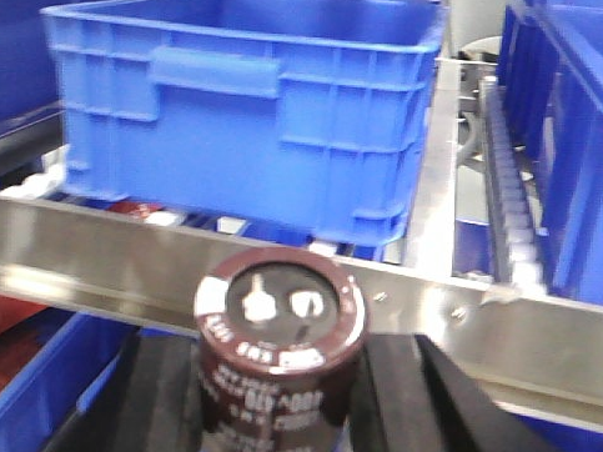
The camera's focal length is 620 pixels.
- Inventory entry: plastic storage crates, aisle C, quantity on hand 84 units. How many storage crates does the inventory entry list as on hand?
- The entry lists 84 units on hand.
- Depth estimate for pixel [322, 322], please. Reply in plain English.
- Looking through the camera, pixel [322, 322] is about 0.108 m away.
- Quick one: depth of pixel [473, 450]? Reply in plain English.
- Looking through the camera, pixel [473, 450] is about 0.081 m away.
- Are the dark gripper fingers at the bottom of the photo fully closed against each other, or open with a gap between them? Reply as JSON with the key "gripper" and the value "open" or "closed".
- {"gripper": "open"}
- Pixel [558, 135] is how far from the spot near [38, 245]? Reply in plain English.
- The distance separating the spot near [38, 245] and pixel [558, 135] is roughly 0.452 m.
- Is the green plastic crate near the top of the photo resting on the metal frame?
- The crate is blue, not green.
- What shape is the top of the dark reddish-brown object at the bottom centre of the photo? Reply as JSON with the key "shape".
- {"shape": "round"}
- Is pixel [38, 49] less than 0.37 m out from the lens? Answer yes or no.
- No.
